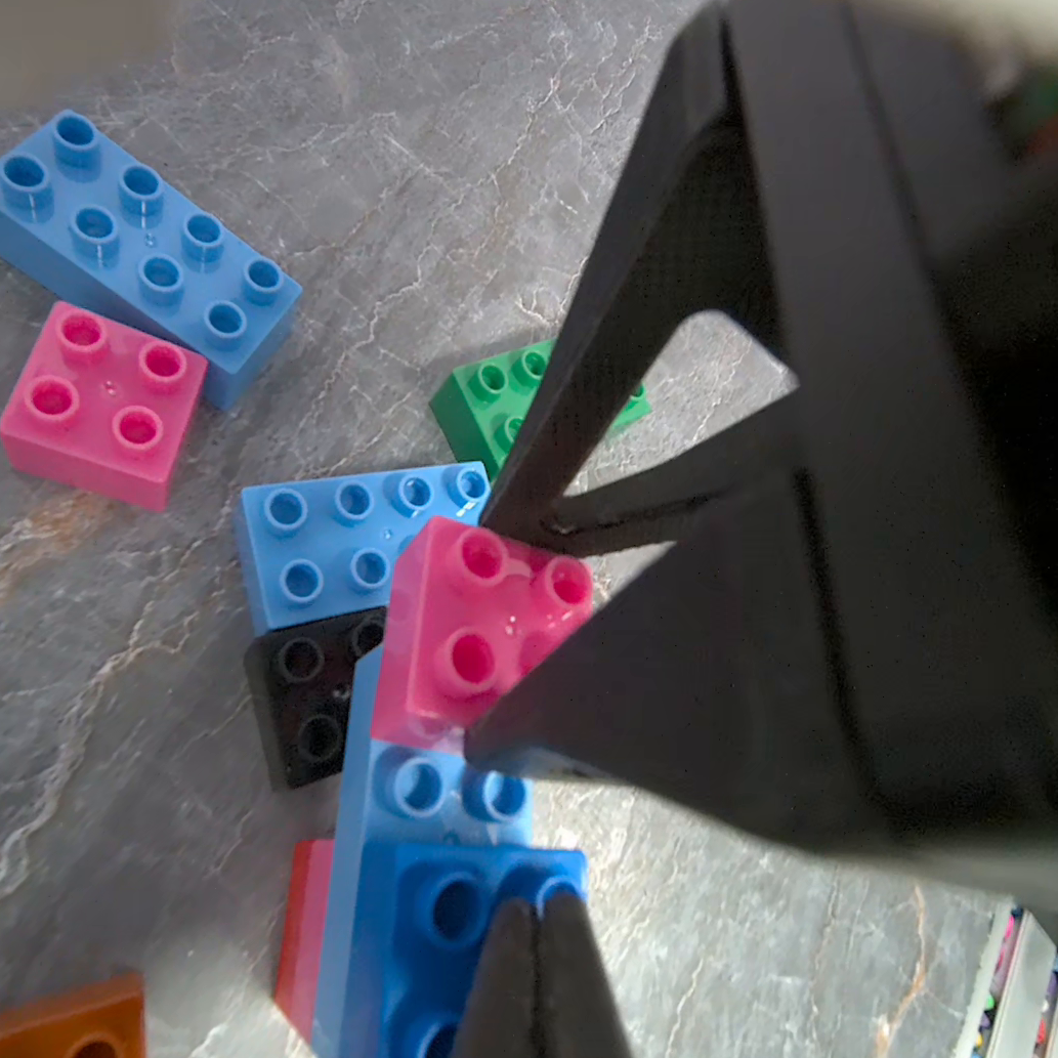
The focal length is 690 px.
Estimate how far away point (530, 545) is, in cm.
11.6
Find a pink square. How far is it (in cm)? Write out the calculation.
Pixel: (107, 391)
Endpoints: (75, 486), (125, 325)
Size in the image = sqrt((125 - 75)**2 + (486 - 325)**2) = 169 px
Actual size ~ 3.5 cm
Distance = focal length * actual size / size in the image = 690 * 3.5 / 169 = 14.3 cm
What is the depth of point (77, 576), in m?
0.155
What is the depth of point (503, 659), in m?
0.106
